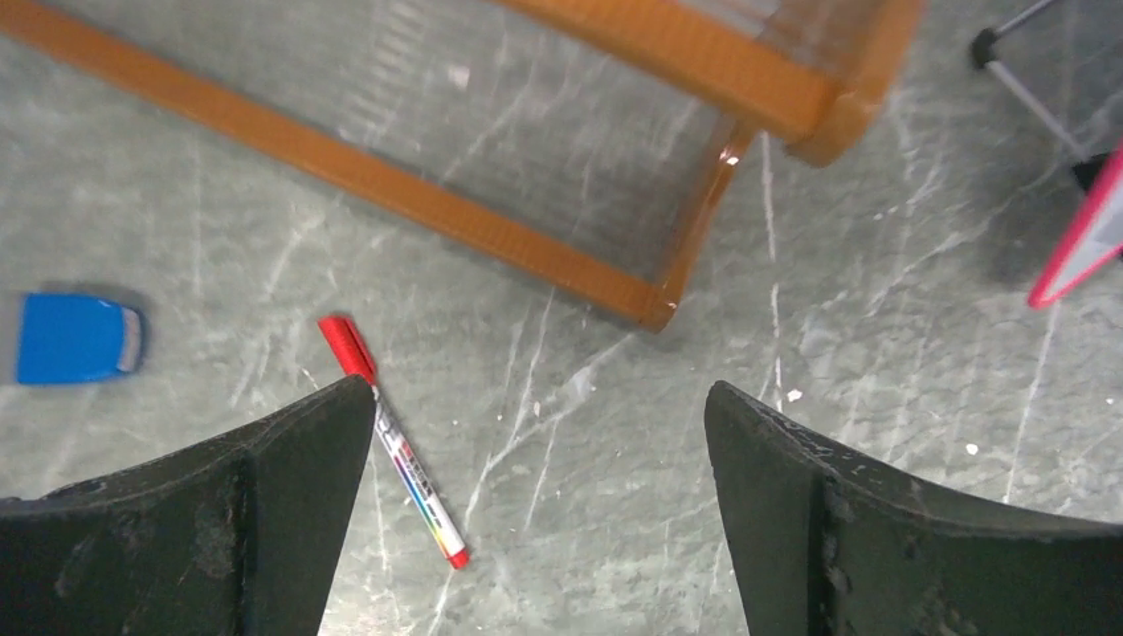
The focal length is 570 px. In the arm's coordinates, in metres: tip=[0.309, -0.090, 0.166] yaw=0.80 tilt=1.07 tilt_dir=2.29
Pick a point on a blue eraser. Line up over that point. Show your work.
Blue eraser: pixel (72, 338)
Going straight down, the gripper lands at: (508, 406)
Error right in the image ≈ -0.207 m
Error up in the image ≈ 0.028 m
Image right, in the arm's axes = (cos(yaw), sin(yaw)) = (cos(0.80), sin(0.80)) = (0.697, 0.717)
Image up, in the arm's axes = (-sin(yaw), cos(yaw)) = (-0.717, 0.697)
Move = error right × image right + error up × image up = -0.207 × (0.697, 0.717) + 0.028 × (-0.717, 0.697) = (-0.164, -0.129) m
New position = tip + move = (0.309, -0.090) + (-0.164, -0.129) = (0.145, -0.219) m
Length of the move = √((-0.164)² + (-0.129)²) = 0.209 m
Lined up already (within 0.02 m)? 0.209 ≥ 0.02, so no
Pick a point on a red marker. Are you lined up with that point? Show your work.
Red marker: pixel (337, 325)
Going straight down, the gripper lands at: (508, 406)
Error right in the image ≈ -0.088 m
Error up in the image ≈ 0.039 m
Image right, in the arm's axes = (cos(yaw), sin(yaw)) = (cos(0.80), sin(0.80)) = (0.697, 0.717)
Image up, in the arm's axes = (-sin(yaw), cos(yaw)) = (-0.717, 0.697)
Move = error right × image right + error up × image up = -0.088 × (0.697, 0.717) + 0.039 × (-0.717, 0.697) = (-0.089, -0.036) m
New position = tip + move = (0.309, -0.090) + (-0.089, -0.036) = (0.220, -0.126) m
Length of the move = √((-0.089)² + (-0.036)²) = 0.096 m
Lined up (within 0.02 m)? 0.096 ≥ 0.02, so no
